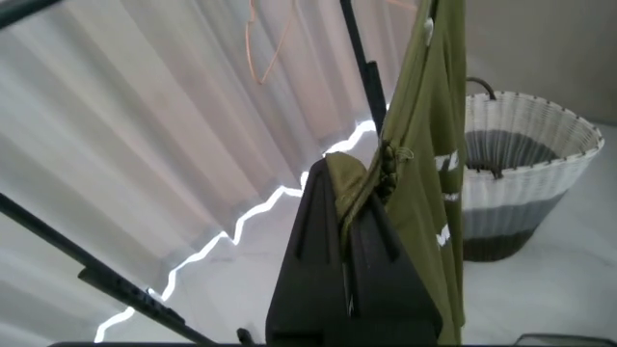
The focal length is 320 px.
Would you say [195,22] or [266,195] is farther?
[266,195]

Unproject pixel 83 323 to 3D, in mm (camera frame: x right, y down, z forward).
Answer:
(-1003, 661, 1355)

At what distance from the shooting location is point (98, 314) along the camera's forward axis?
1390 mm

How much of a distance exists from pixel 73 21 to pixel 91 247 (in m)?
0.819

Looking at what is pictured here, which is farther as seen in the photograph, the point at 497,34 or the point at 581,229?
the point at 497,34

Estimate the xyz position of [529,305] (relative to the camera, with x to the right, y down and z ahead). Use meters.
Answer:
(0.665, 0.393, 0.925)

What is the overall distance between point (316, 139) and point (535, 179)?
100.8cm

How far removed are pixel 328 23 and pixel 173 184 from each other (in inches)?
38.86

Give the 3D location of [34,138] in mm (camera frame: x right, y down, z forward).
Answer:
(-911, -121, 1009)

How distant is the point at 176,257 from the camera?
148.8 cm

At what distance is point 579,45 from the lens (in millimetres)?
1206

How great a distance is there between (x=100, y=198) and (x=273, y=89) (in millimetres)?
825

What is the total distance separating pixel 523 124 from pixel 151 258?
5.087ft

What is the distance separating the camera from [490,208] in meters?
0.849

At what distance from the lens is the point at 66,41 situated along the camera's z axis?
0.943 m

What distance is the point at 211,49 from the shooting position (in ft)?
3.841

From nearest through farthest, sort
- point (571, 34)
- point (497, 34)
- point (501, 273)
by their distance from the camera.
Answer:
1. point (501, 273)
2. point (571, 34)
3. point (497, 34)

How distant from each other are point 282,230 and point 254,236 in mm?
153

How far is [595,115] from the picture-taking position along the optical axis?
1.288 meters

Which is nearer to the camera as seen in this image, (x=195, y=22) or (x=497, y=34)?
(x=195, y=22)

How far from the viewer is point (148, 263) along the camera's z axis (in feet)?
4.602

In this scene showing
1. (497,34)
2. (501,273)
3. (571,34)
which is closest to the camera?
(501,273)

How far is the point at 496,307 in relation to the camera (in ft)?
3.124
